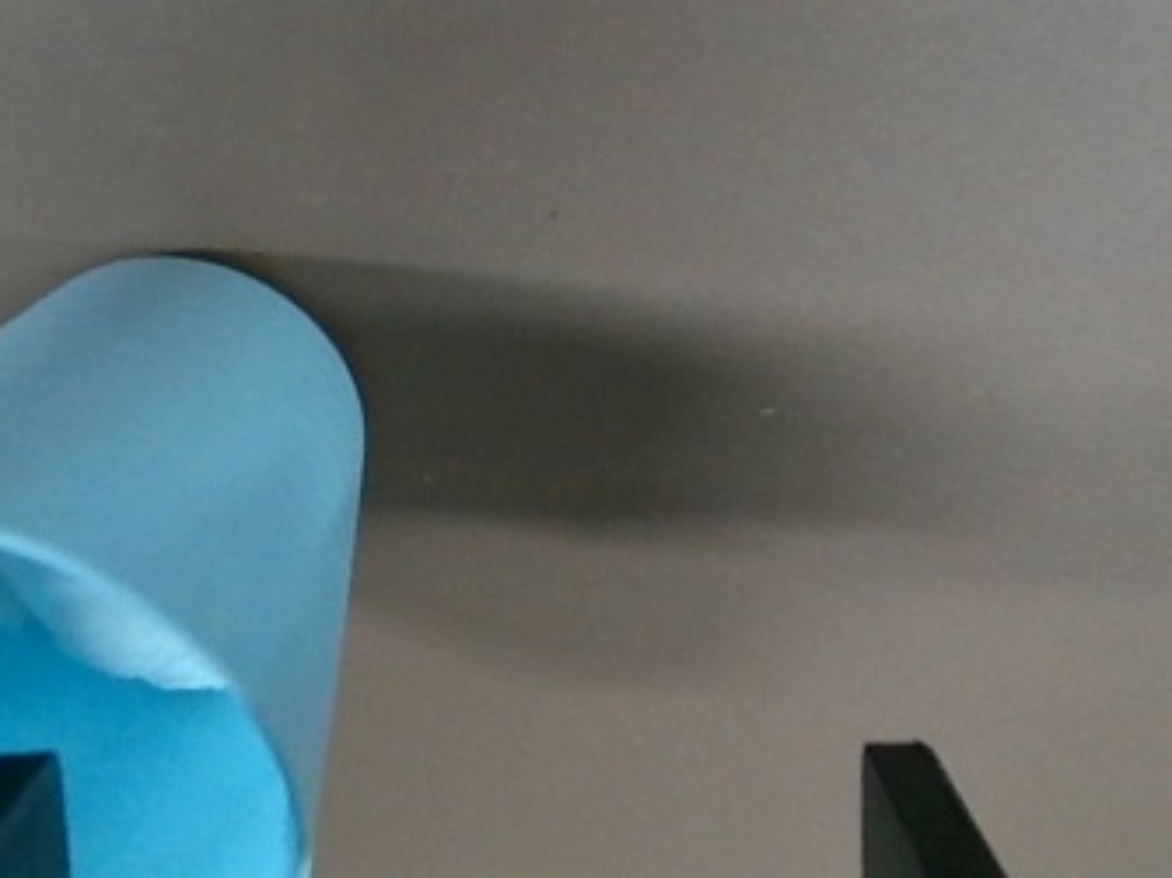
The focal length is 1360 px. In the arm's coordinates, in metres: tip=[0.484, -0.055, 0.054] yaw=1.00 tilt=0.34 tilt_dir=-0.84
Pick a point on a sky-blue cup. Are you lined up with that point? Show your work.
Sky-blue cup: at (78, 547)
Going straight down, the gripper lands at: (520, 481)
Gap right in the picture ≈ -0.035 m
Gap up in the picture ≈ 0.042 m (measured in the arm's xy plane; from this camera angle, the point appears below the landing spot)
Picture right, in the arm's axes = (cos(yaw), sin(yaw)) = (cos(1.00), sin(1.00)) = (0.540, 0.841)
Picture up, in the arm's axes = (-sin(yaw), cos(yaw)) = (-0.841, 0.540)
Move = gap right × picture right + gap up × picture up = -0.035 × (0.540, 0.841) + 0.042 × (-0.841, 0.540) = (-0.054, -0.007) m
Target = tip + move = (0.484, -0.055) + (-0.054, -0.007) = (0.430, -0.062) m
Length of the move = √((-0.054)² + (-0.007)²) = 0.054 m
Lined up (within 0.02 m)? 0.054 ≥ 0.02, so no
